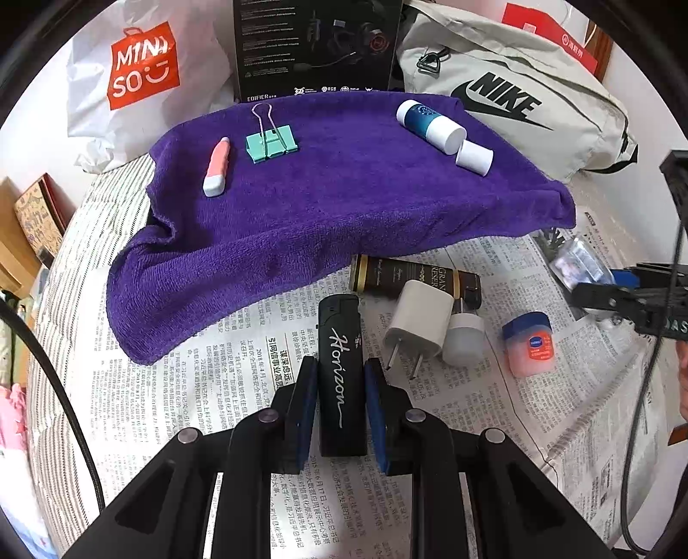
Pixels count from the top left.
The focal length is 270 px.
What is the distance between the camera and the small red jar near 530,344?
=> 11.6 centimeters
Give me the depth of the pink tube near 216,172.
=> 17.4 centimeters
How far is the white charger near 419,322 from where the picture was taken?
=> 11.4 centimeters
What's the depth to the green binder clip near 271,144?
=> 19.5 centimeters
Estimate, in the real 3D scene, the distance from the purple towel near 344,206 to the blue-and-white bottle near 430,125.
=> 14.2 centimeters
